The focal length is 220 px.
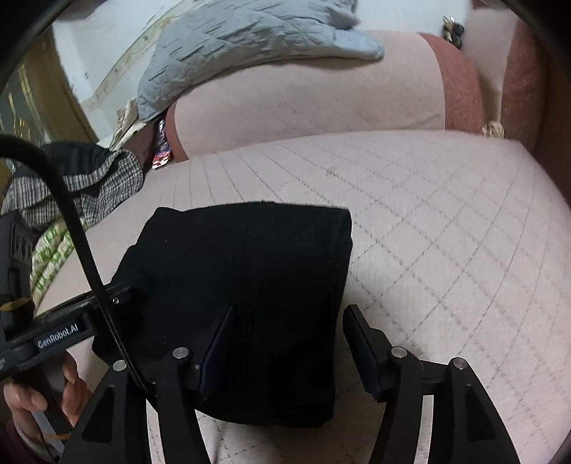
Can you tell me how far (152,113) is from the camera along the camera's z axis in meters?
0.454

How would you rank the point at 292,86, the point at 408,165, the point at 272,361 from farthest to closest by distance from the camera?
the point at 292,86, the point at 408,165, the point at 272,361

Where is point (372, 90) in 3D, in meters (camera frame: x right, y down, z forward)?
(0.140, -0.263, 0.272)

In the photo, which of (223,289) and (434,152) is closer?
(223,289)

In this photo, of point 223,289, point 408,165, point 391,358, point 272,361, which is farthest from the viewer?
point 408,165

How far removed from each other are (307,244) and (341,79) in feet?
1.072

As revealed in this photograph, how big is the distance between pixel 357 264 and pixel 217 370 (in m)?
0.117

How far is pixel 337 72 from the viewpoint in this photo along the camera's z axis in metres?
0.272

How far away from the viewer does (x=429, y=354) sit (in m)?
0.098

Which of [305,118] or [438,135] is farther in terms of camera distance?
[305,118]

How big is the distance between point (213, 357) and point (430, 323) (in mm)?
121

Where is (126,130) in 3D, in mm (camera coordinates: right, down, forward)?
(-485, -366, 463)

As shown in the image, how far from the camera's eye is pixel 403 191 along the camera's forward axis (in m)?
0.192

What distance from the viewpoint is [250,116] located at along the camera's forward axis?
0.381 meters

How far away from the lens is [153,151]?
0.527m

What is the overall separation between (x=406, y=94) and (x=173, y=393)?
426 mm

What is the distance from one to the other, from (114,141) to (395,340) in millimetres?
782

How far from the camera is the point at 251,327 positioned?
11.0cm

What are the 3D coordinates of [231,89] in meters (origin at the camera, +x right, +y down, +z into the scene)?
(-0.114, -0.331, 0.355)

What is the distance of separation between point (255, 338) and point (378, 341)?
0.197 ft

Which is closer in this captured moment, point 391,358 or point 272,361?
point 391,358

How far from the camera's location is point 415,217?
0.166 m

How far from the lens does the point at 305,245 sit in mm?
132
